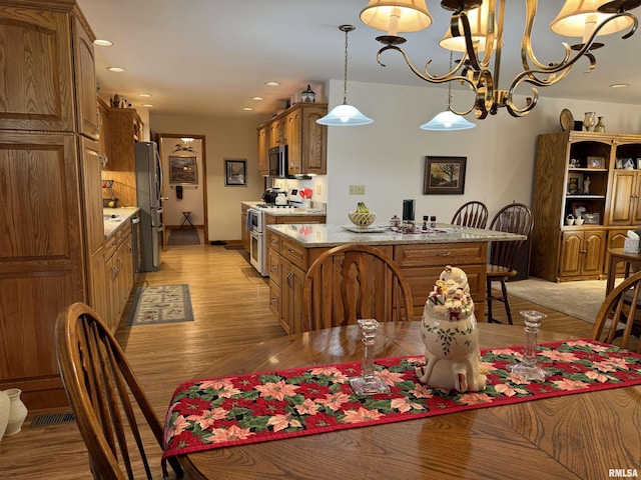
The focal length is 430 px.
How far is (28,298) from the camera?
226 centimetres

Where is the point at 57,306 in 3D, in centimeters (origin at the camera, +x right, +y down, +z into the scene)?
(-141, 36, 231)

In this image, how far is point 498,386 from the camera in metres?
1.08

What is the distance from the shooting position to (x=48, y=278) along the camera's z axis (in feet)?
7.50

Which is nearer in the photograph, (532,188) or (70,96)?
(70,96)

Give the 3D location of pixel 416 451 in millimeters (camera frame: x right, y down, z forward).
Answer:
(182, 403, 818)

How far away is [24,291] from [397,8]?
2.29m

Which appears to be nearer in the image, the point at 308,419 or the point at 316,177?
the point at 308,419

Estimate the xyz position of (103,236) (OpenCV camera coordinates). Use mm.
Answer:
(-1446, -23, 2865)

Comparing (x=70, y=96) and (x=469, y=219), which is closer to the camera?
(x=70, y=96)

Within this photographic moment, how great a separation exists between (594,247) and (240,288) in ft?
15.1

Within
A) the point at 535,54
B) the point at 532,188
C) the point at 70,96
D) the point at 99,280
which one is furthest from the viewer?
the point at 532,188

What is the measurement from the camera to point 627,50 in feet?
11.8

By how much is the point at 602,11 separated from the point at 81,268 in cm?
254

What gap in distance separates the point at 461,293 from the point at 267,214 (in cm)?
431

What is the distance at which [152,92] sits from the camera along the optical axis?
18.7 ft

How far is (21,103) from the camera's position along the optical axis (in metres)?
2.13

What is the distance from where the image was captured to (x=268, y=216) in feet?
17.1

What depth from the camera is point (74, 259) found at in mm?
2297

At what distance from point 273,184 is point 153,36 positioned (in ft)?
14.3

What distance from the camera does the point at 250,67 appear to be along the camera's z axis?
4.35 meters

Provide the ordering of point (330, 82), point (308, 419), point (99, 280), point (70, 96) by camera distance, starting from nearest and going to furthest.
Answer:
1. point (308, 419)
2. point (70, 96)
3. point (99, 280)
4. point (330, 82)

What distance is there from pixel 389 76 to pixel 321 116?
863mm
